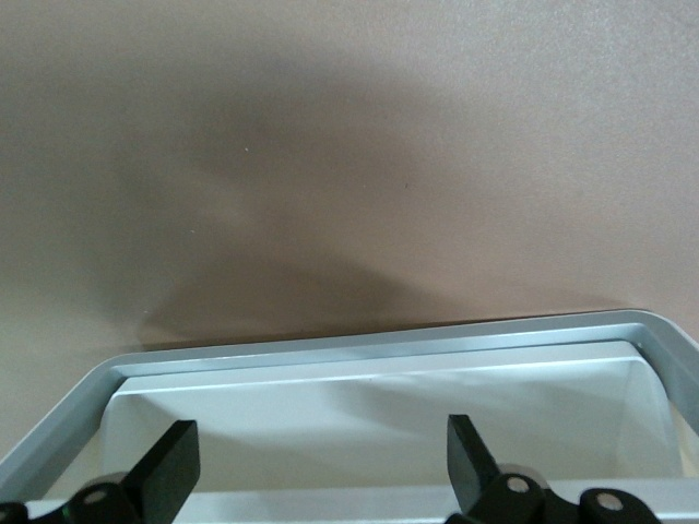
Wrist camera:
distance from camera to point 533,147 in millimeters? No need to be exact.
160

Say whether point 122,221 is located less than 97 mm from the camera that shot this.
No

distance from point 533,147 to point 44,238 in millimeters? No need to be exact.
228

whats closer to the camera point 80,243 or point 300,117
point 300,117

